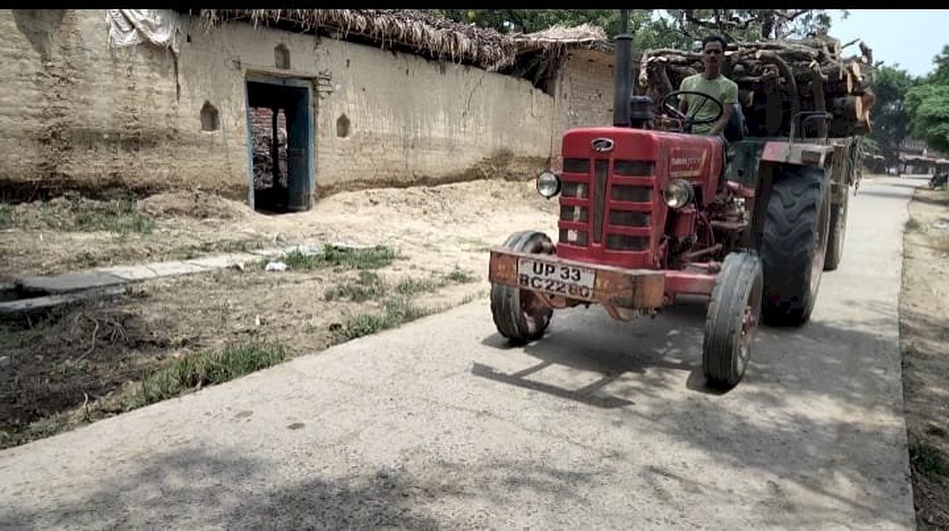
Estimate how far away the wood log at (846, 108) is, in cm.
652.0
